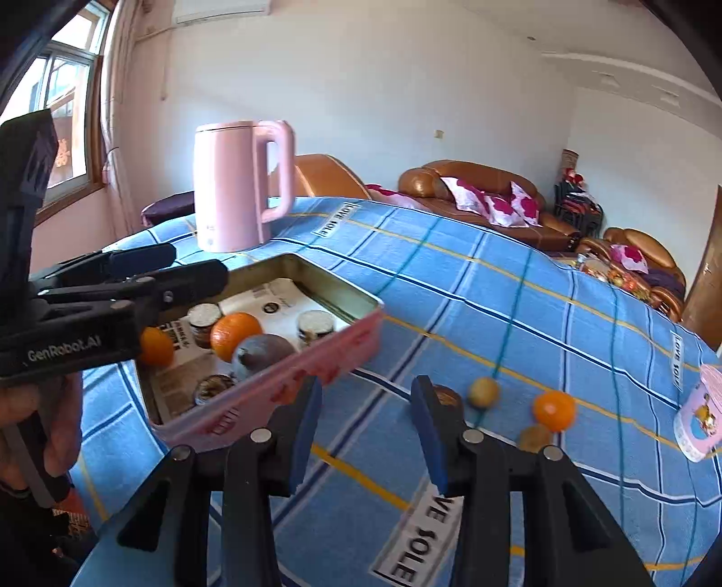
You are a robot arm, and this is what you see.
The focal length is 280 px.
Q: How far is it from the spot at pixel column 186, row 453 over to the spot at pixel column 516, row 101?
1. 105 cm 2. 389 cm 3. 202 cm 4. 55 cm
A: 2
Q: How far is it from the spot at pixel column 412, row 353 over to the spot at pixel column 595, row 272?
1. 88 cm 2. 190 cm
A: 2
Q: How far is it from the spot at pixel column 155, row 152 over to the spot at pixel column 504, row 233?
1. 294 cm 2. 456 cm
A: 1
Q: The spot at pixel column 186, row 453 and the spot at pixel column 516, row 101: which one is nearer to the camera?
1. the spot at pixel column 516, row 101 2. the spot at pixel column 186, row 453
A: 2
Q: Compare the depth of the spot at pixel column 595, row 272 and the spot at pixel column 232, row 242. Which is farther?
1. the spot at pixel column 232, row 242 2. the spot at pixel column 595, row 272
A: 2
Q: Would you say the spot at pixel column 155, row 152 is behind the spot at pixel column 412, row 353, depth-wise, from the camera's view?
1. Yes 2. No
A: 1
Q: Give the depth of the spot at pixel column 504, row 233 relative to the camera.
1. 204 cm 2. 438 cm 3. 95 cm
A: 1
